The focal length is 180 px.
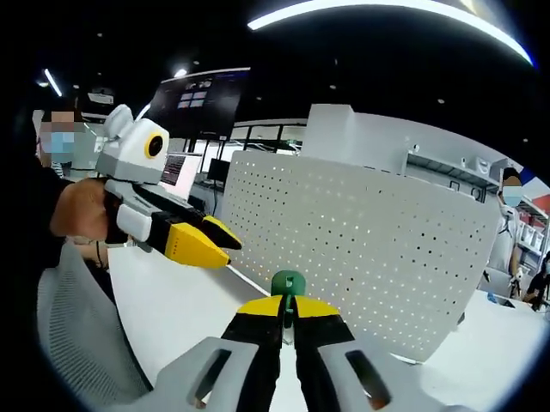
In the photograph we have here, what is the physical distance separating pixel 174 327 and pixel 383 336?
1.414ft

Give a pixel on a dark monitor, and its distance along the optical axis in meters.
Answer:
(202,103), 0.643 meters

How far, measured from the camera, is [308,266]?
390 mm

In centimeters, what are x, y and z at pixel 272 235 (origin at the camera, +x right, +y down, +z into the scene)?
(-2.6, 6.3, 44.9)

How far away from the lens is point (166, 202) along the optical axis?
16.6cm

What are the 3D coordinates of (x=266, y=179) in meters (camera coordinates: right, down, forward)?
(-0.043, -0.078, 0.462)

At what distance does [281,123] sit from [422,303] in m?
4.452

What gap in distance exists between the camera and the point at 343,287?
0.341 m

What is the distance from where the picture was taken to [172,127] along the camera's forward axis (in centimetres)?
68.7

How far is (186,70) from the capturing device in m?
2.131

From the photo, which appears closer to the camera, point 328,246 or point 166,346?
point 166,346

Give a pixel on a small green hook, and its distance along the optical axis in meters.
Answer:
(288,283), 0.120 meters

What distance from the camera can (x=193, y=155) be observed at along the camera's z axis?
2.554ft

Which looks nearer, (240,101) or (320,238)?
(320,238)

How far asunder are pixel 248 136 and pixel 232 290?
4950 mm

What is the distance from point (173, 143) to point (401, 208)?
410.5 cm

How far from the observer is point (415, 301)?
0.817ft

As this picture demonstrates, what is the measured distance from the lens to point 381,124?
2.389m

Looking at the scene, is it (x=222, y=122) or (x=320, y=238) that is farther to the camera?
(x=222, y=122)
